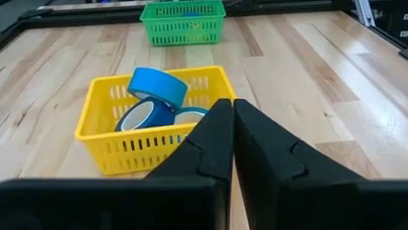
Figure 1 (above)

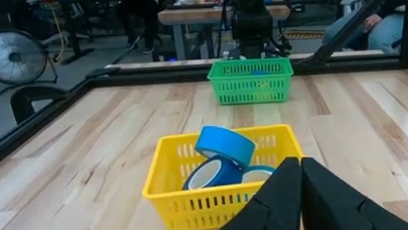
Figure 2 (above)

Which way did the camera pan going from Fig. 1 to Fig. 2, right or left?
Left.
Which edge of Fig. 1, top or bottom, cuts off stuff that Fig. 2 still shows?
Top.
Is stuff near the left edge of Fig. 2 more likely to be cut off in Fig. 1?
Yes.
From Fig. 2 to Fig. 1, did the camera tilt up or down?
Down.
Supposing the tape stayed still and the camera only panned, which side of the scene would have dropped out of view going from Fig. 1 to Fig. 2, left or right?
Right.
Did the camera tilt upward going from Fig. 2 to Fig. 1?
No.
